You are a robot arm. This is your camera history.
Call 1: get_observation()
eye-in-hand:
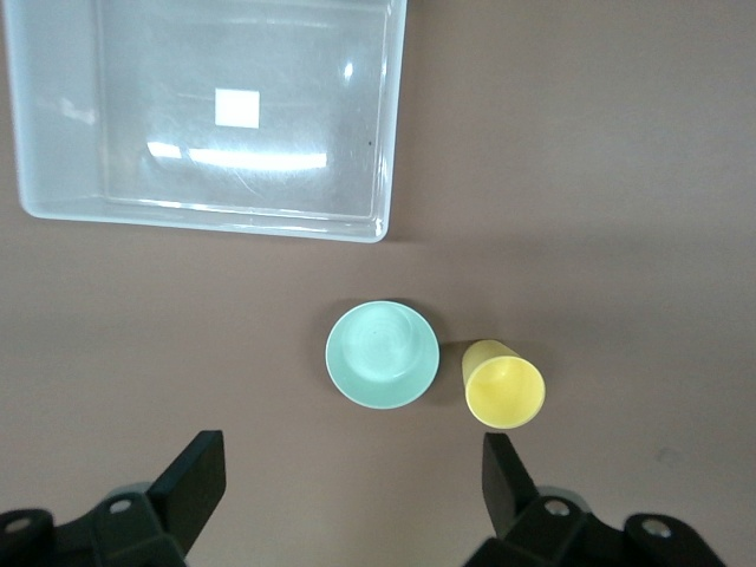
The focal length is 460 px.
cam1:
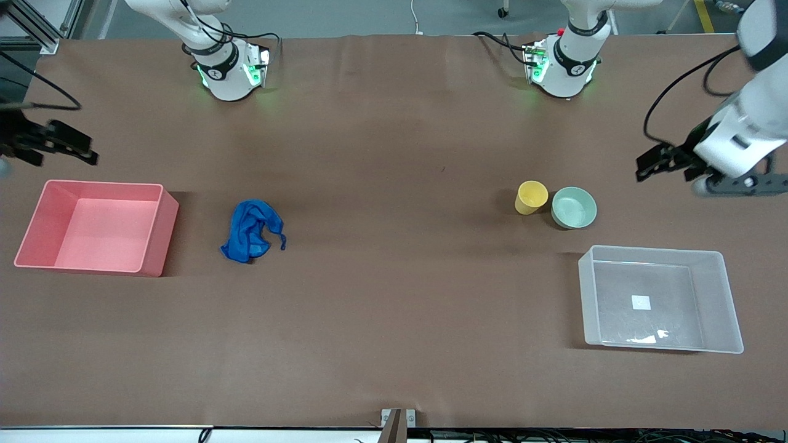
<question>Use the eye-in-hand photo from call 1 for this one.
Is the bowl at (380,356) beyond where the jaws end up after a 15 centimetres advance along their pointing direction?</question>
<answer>yep</answer>
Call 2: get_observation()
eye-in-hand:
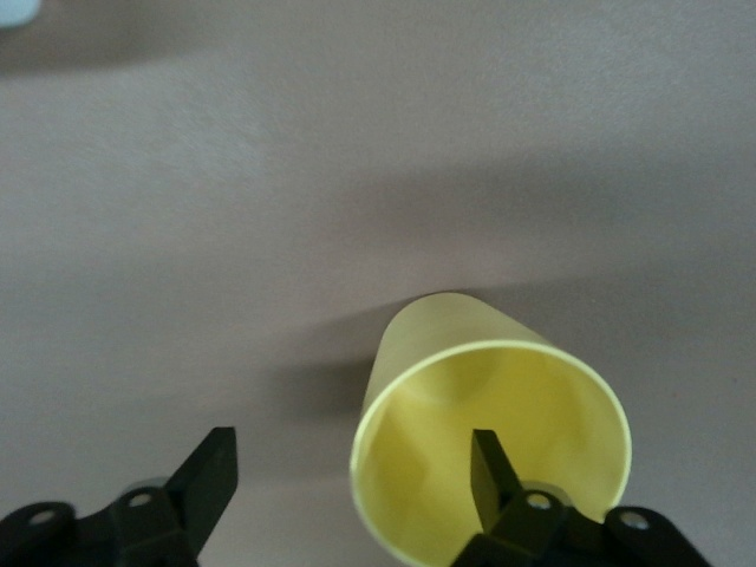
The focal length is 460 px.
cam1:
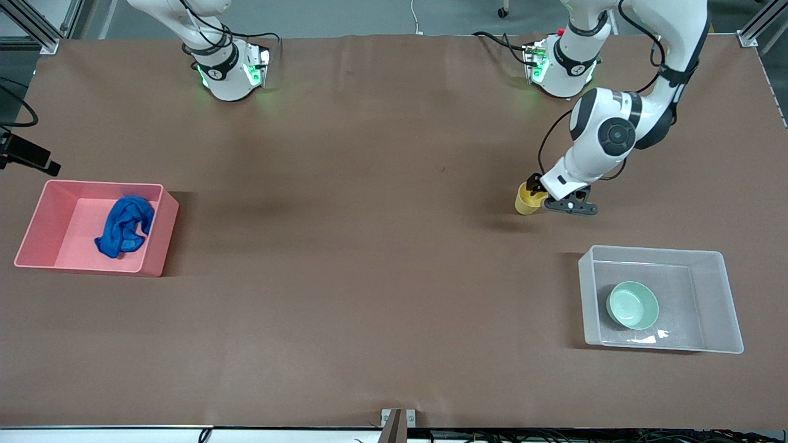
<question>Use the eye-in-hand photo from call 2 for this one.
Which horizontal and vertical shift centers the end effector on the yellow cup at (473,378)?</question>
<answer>5.1 centimetres to the right; 1.8 centimetres up</answer>
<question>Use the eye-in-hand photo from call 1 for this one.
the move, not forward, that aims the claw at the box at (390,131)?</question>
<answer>1.7 centimetres to the right; 17.6 centimetres up</answer>
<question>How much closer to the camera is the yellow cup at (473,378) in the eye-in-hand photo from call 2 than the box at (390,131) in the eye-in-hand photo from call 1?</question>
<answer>18.5 centimetres</answer>
